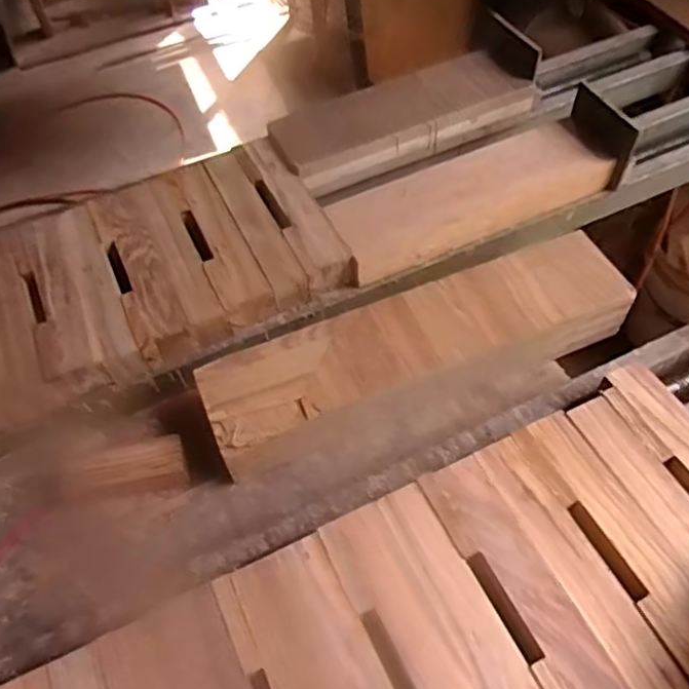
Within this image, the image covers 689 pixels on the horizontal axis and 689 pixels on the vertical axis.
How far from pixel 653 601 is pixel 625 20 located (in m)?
0.958

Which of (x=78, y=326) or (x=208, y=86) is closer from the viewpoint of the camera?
(x=78, y=326)

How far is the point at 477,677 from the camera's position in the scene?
0.460m

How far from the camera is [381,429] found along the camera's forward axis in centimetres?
68.5

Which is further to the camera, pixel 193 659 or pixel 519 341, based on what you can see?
pixel 519 341

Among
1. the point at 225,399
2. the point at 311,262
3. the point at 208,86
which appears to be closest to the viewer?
the point at 225,399

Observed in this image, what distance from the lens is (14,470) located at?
2.247ft

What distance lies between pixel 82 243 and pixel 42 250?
4.8cm

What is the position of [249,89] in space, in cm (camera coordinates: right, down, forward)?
(-34.4, -90.8, 229.6)

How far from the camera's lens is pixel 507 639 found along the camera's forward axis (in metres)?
0.476

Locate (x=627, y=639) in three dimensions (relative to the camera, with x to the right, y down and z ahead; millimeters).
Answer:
(218, 227, 470)

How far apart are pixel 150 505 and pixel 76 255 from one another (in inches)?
12.10

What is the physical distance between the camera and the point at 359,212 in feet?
2.498

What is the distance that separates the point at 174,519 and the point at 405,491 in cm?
25.2

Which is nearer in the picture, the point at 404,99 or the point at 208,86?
the point at 404,99

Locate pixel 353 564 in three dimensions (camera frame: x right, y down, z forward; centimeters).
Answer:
(0.8, 18.7, 51.8)

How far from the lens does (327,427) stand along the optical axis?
67.9 centimetres

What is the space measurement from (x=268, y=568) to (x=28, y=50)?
2.597m

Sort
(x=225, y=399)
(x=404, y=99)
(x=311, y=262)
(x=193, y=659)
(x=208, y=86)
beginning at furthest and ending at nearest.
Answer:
1. (x=208, y=86)
2. (x=404, y=99)
3. (x=311, y=262)
4. (x=225, y=399)
5. (x=193, y=659)

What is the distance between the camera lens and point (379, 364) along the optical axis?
65.1 centimetres

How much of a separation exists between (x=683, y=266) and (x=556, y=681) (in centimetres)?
105.7

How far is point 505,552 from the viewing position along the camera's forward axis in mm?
516

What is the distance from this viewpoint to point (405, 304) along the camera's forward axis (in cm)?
69.8
